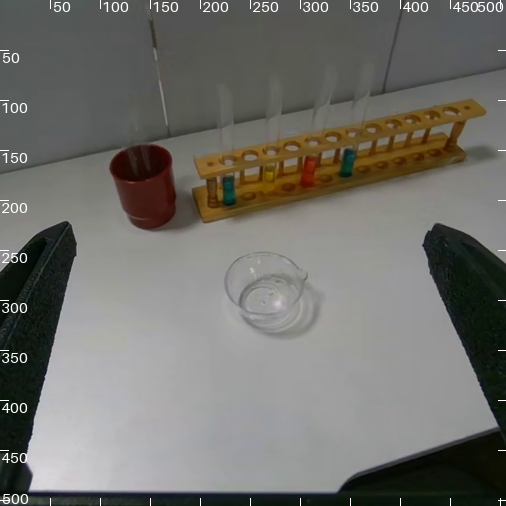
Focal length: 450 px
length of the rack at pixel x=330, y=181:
39.8 centimeters
